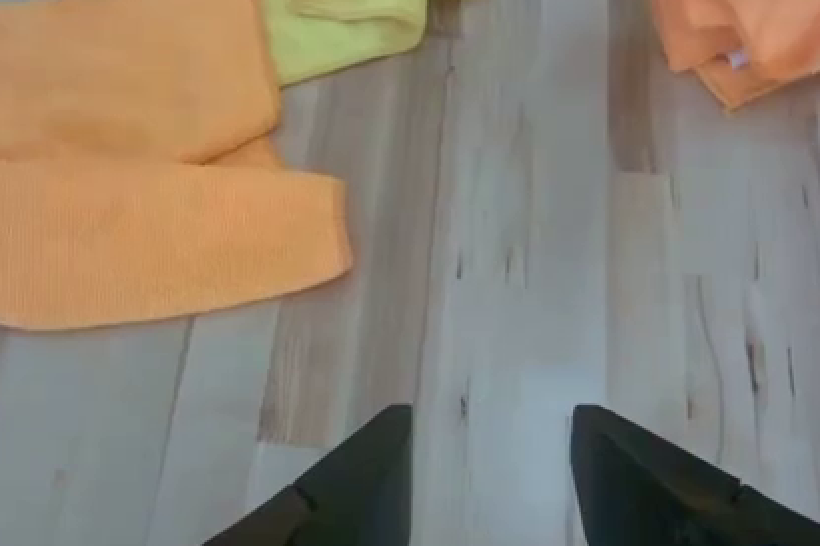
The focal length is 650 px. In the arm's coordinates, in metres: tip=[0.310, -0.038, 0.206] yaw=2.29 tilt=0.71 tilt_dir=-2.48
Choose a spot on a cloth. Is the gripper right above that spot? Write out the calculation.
Cloth: at (10, 126)
Spot straight below the gripper: (431, 507)
Offset right in the image ≈ -0.247 m
Offset up in the image ≈ 0.213 m
Image right, in the arm's axes = (cos(yaw), sin(yaw)) = (cos(2.29), sin(2.29)) = (-0.659, 0.752)
Image up, in the arm's axes = (-sin(yaw), cos(yaw)) = (-0.752, -0.659)
Move = offset right × image right + offset up × image up = -0.247 × (-0.659, 0.752) + 0.213 × (-0.752, -0.659) = (0.003, -0.326) m
Target = tip + move = (0.310, -0.038) + (0.003, -0.326) = (0.313, -0.364) m
Length of the move = √(0.003² + (-0.326)²) = 0.326 m
Lined up (within 0.02 m)? 0.326 ≥ 0.02, so no
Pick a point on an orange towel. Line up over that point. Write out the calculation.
Orange towel: at (769, 16)
Spot straight below the gripper: (431, 507)
Offset right in the image ≈ 0.191 m
Offset up in the image ≈ 0.266 m
Image right, in the arm's axes = (cos(yaw), sin(yaw)) = (cos(2.29), sin(2.29)) = (-0.659, 0.752)
Image up, in the arm's axes = (-sin(yaw), cos(yaw)) = (-0.752, -0.659)
Move = offset right × image right + offset up × image up = 0.191 × (-0.659, 0.752) + 0.266 × (-0.752, -0.659) = (-0.326, -0.032) m
Target = tip + move = (0.310, -0.038) + (-0.326, -0.032) = (-0.016, -0.070) m
Length of the move = √((-0.326)² + (-0.032)²) = 0.328 m
Lined up before moving (within 0.02 m)? 0.328 ≥ 0.02, so no
